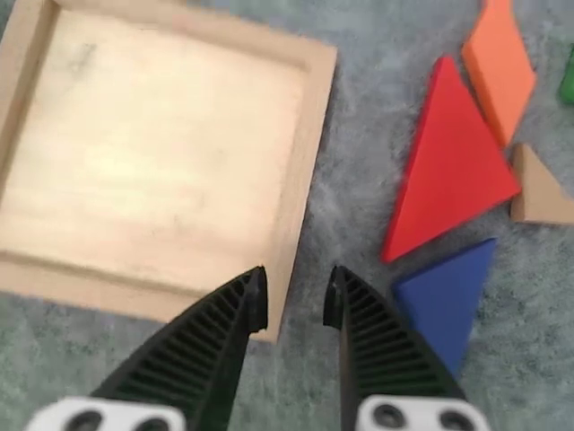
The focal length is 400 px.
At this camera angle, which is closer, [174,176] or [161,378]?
[161,378]

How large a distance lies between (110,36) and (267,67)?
6.4 cm

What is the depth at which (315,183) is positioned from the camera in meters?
0.169

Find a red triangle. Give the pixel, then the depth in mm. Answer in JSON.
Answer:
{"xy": [447, 171], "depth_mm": 170}

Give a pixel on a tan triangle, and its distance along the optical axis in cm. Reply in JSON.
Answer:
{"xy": [538, 192], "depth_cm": 17.5}

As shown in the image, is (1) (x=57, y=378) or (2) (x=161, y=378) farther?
(1) (x=57, y=378)

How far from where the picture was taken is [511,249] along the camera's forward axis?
180mm

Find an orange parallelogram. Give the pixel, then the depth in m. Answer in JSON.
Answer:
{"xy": [499, 67], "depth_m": 0.181}

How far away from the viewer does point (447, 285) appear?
164 mm

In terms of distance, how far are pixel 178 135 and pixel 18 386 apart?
0.359 ft

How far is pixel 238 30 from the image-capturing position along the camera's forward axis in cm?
16.4

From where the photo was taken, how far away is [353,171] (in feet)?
0.566

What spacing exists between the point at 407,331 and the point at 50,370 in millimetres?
130

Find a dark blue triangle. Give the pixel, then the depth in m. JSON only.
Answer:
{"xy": [444, 296], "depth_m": 0.163}

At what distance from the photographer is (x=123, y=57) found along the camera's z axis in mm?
163

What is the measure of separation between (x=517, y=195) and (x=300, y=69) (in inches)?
4.28

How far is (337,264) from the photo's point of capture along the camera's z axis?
167mm

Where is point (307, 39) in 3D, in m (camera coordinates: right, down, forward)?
(0.004, -0.073, 0.168)

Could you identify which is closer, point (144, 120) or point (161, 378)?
point (161, 378)

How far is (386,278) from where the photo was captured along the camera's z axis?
0.169 metres

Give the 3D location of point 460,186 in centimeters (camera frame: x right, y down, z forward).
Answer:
(6.9, -1.2, 17.0)
